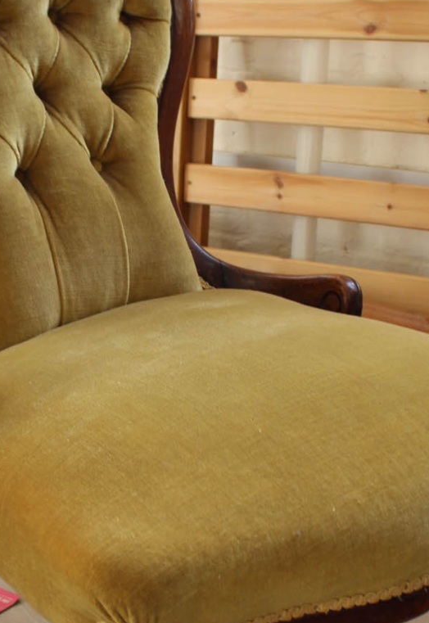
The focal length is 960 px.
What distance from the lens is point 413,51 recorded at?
66.1 inches

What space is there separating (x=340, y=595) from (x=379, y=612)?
2.1 inches

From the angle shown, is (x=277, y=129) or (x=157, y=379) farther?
(x=277, y=129)

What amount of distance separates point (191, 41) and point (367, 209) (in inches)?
21.1

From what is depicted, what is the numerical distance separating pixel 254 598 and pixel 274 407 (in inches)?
6.0

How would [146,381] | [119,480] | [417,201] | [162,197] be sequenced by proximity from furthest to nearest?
[417,201] → [162,197] → [146,381] → [119,480]

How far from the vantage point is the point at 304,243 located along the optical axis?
1.72 meters

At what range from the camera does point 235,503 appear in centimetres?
63

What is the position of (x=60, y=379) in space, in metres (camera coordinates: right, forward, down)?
(-0.13, 0.79, 0.06)

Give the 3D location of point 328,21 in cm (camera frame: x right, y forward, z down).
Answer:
(19, 160, -47)

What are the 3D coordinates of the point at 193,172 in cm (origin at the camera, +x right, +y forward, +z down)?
(-4, 175, -25)

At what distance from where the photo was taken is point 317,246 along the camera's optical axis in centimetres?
183

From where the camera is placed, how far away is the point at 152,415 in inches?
27.9

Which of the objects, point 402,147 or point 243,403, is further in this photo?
point 402,147

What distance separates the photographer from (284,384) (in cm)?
76

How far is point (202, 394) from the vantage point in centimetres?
74

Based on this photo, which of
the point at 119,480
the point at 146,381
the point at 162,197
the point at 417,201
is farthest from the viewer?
the point at 417,201

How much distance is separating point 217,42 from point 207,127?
0.15m

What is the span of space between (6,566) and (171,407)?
0.57 ft

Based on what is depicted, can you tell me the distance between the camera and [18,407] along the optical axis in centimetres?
76

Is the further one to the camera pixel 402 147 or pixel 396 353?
pixel 402 147

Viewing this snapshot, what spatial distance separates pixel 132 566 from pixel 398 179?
4.20 ft

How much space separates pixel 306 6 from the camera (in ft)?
5.30
